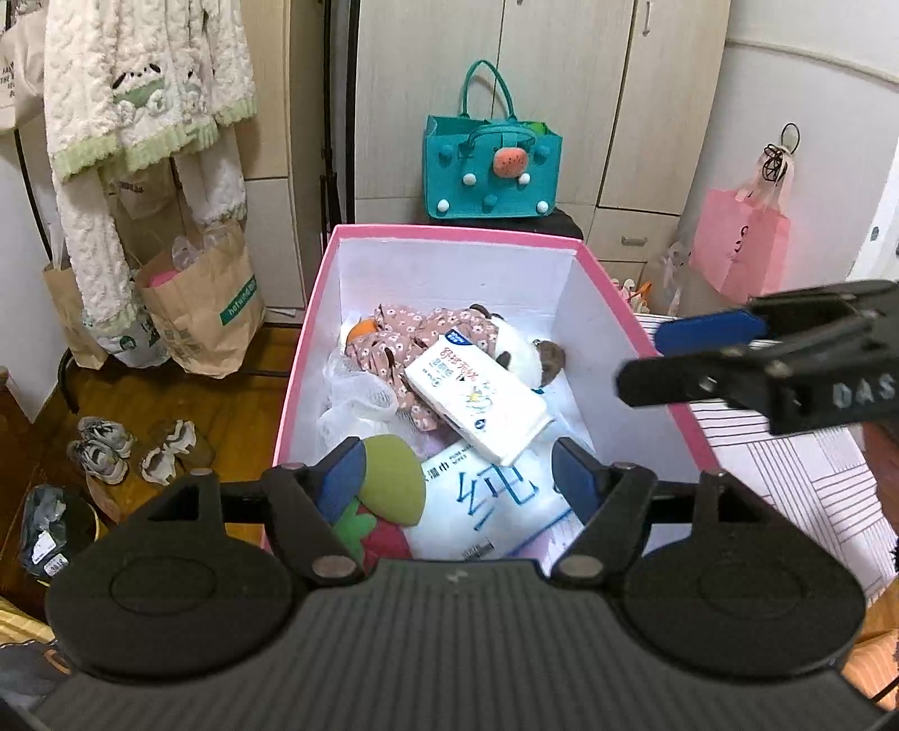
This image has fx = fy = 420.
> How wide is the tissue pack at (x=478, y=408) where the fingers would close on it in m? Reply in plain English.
I'd put it at 0.044 metres.
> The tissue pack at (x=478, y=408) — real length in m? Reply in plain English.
It measures roughly 0.081 metres.
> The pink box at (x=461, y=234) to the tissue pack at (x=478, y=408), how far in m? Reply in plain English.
Roughly 0.156 metres.
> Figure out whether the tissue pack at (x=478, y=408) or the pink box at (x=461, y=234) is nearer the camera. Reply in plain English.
Going with the tissue pack.
